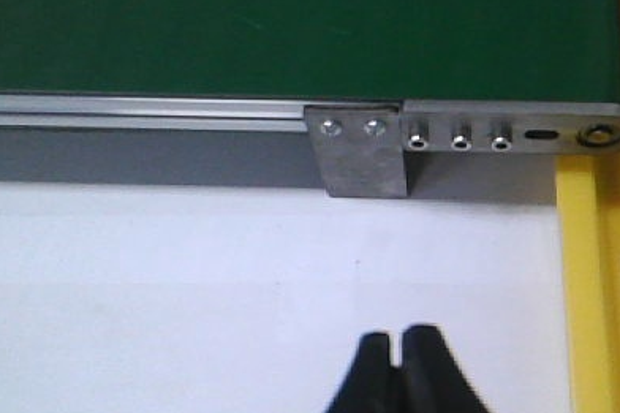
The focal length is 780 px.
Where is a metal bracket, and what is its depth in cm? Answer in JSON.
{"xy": [355, 140], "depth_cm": 28.1}
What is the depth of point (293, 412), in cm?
28.9
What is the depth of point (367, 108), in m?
0.27
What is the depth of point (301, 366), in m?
0.30
